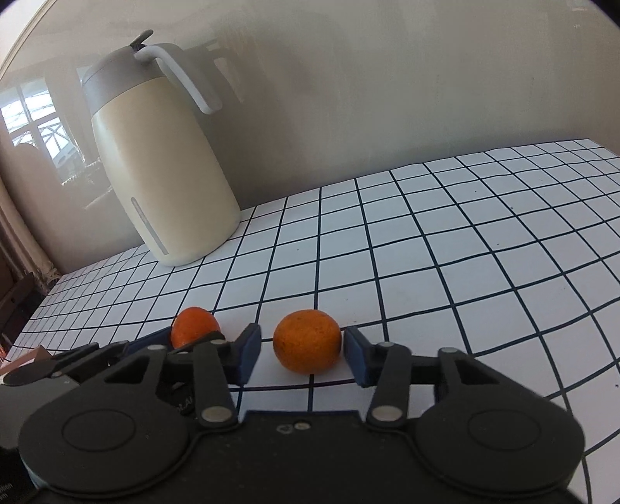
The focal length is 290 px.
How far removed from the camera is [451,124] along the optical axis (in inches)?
12.66

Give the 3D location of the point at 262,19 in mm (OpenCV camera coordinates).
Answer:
(-52, -304, 263)

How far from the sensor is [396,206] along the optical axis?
0.275 m

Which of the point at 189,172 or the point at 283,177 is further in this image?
the point at 283,177

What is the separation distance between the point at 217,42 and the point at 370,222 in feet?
0.998

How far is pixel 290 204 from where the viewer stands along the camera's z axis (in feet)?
1.175

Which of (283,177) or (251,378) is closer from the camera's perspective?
(251,378)

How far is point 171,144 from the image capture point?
0.262 meters

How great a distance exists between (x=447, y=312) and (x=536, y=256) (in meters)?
0.090

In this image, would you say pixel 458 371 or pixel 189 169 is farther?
pixel 189 169

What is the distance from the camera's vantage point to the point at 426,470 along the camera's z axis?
0.128 ft

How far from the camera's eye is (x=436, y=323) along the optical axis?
16.0 cm

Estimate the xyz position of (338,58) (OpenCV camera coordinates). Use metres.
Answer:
(0.043, -0.253, 0.291)

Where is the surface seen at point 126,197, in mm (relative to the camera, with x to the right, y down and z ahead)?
(-202, -75, 278)

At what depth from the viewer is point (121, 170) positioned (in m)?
0.258

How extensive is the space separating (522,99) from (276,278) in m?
0.421

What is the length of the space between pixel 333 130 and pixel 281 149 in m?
0.074

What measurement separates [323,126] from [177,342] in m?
0.308

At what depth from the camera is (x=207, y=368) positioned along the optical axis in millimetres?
76

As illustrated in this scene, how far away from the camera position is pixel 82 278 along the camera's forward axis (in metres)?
0.452

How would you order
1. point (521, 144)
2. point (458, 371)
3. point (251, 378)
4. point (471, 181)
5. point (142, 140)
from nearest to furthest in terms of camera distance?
point (458, 371) < point (251, 378) < point (142, 140) < point (471, 181) < point (521, 144)

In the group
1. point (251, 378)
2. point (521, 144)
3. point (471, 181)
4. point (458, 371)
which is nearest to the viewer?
point (458, 371)

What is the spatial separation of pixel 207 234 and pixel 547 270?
0.328 m
